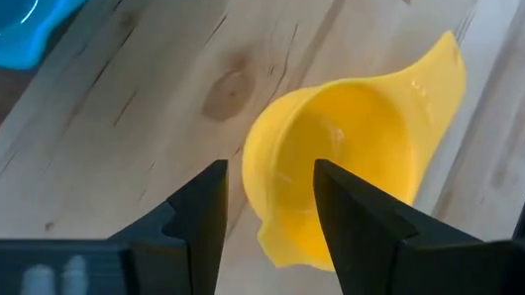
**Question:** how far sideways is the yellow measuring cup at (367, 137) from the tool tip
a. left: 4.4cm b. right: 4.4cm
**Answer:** b.

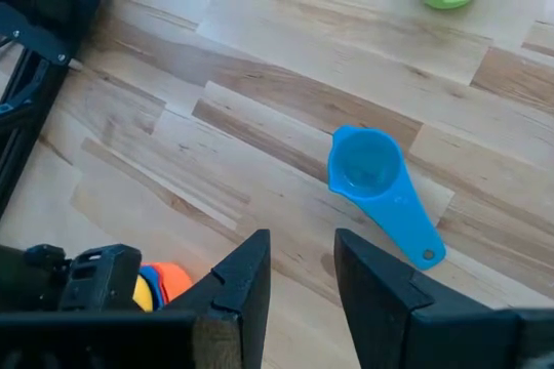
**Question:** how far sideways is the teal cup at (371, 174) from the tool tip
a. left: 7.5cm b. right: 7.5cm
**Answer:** b.

